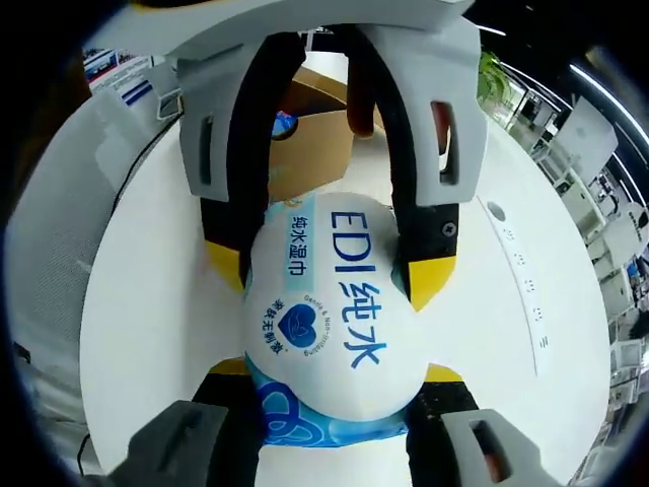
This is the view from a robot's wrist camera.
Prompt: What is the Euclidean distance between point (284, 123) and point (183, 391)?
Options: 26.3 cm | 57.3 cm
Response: 26.3 cm

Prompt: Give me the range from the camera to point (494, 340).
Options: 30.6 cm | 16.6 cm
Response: 16.6 cm

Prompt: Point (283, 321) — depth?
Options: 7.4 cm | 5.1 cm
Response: 7.4 cm

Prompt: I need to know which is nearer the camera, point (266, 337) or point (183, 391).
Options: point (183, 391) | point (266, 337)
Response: point (266, 337)

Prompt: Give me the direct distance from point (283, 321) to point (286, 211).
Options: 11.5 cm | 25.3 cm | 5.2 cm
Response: 5.2 cm

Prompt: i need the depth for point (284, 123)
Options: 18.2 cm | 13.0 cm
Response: 18.2 cm

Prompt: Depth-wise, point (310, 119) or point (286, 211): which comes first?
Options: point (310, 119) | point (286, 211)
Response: point (286, 211)

